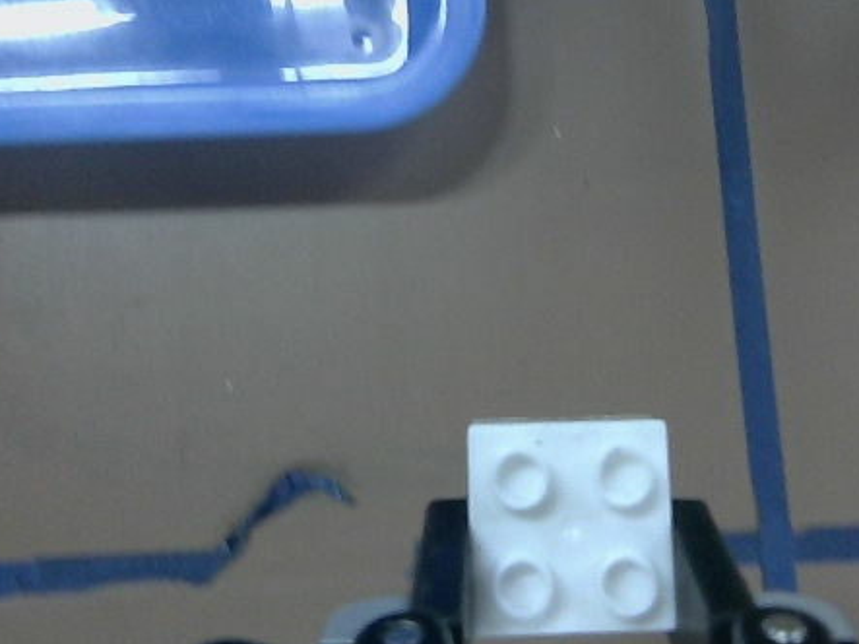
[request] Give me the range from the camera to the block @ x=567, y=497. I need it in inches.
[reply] Approximately 5 in.
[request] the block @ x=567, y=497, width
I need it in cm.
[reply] Approximately 3 cm.
